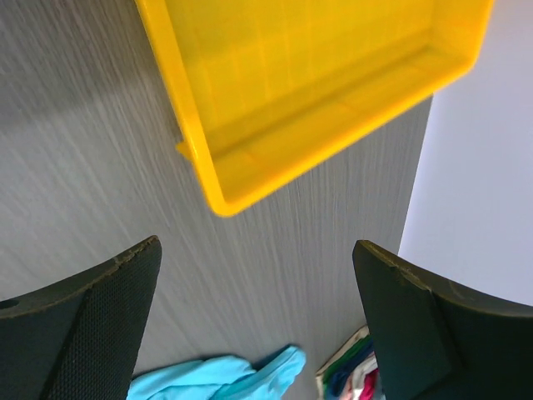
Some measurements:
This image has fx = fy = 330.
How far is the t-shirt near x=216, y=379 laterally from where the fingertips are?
7.2 centimetres left.
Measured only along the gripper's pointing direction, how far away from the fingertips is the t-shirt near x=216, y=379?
2.6 centimetres.
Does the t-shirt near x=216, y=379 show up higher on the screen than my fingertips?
No.
